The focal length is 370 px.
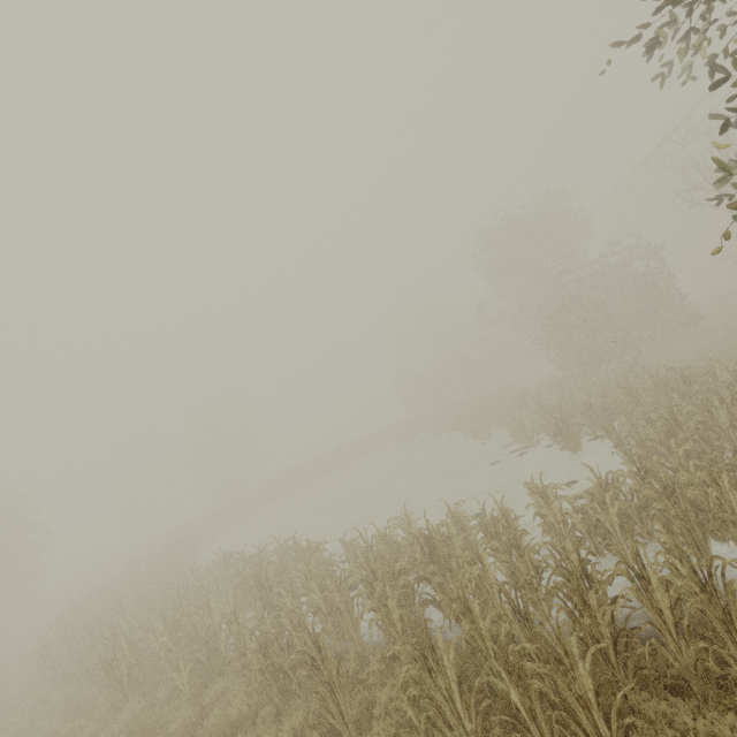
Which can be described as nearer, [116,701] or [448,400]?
[116,701]

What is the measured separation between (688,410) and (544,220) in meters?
23.5

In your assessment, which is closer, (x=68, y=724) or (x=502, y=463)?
(x=68, y=724)

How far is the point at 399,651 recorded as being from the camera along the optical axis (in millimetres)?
4762

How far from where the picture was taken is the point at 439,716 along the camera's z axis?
4.78 m

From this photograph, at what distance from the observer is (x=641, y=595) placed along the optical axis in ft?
14.4

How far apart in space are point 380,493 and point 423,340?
3189cm

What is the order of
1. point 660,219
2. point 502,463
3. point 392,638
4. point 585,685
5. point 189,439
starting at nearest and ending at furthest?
point 585,685
point 392,638
point 502,463
point 189,439
point 660,219

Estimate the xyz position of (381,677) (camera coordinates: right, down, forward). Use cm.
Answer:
(25, 578, 689)

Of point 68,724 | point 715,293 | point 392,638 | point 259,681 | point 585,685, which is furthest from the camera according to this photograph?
point 715,293

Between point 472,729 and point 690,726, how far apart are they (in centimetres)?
239

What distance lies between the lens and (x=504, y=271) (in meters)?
27.4

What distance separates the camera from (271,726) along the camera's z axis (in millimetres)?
6160

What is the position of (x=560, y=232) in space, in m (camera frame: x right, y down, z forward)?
(14.61, -10.40, 28.08)

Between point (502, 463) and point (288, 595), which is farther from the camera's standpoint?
point (502, 463)

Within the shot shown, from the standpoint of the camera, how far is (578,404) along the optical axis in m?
14.0

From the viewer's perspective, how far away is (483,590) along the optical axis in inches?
257

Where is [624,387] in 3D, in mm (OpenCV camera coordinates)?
(8784, 651, 12633)

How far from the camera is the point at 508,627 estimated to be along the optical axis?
6273mm

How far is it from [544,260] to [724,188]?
11492 mm

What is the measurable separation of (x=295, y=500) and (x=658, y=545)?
1086 inches
